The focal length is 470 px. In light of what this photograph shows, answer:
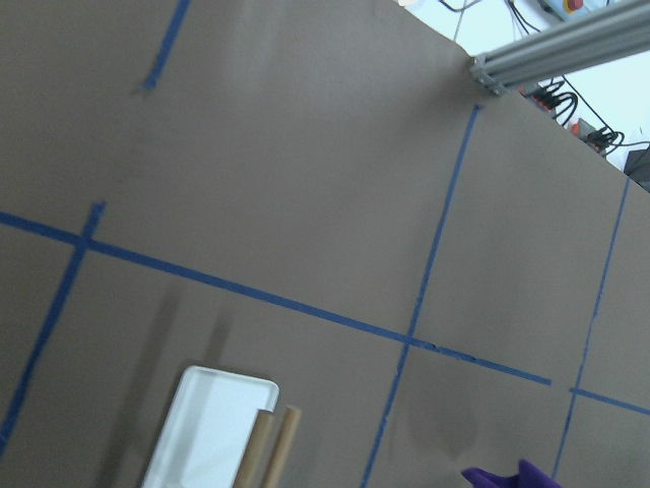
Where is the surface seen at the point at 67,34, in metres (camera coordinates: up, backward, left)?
(0.187, -0.412, 0.226)

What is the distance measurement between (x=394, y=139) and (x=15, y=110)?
40.1cm

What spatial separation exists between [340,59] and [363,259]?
23.8 centimetres

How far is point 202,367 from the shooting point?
48.2 centimetres

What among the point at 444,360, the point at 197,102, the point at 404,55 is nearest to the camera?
the point at 197,102

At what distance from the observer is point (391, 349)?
1.985 ft

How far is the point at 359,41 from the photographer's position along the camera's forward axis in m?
0.563

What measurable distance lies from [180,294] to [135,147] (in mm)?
146

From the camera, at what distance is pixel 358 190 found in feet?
1.871

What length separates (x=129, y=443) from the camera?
451 millimetres

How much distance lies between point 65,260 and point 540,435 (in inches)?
29.01

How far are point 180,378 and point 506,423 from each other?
50.8cm

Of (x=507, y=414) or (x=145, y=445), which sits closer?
(x=145, y=445)

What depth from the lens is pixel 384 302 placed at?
59.7 centimetres

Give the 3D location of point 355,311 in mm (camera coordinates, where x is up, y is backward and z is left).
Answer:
(-79, -576, -37)

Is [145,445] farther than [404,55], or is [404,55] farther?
[404,55]

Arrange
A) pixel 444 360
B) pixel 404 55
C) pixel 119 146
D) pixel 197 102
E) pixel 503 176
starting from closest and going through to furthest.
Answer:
pixel 119 146 → pixel 197 102 → pixel 404 55 → pixel 444 360 → pixel 503 176

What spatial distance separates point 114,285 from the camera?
439 millimetres

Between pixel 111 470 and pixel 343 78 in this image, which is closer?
pixel 111 470

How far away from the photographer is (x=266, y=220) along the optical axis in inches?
20.19

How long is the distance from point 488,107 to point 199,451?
57.8cm

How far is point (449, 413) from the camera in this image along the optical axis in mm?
661

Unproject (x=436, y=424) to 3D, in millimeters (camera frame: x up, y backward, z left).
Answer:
(-244, -648, -152)
